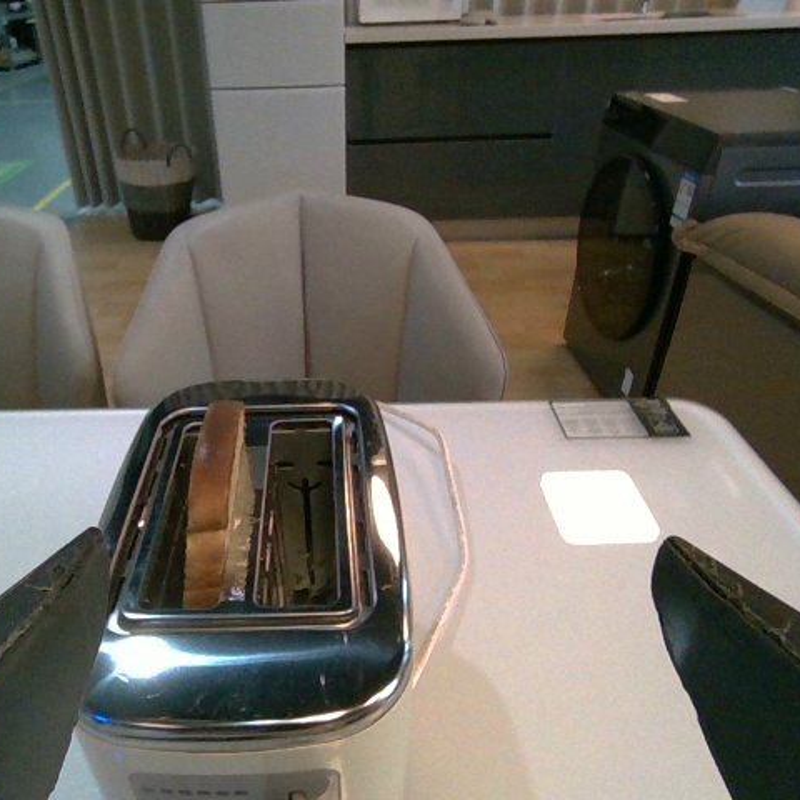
Question: Find: distance between gripper tips and the toaster.
Answer: 18.1 centimeters

Question: What's the forward offset of the bread from the fingertips along the tool axis?
Answer: 17.7 centimeters

Question: Should the TCP slide left or right to align with the bread?
Answer: left

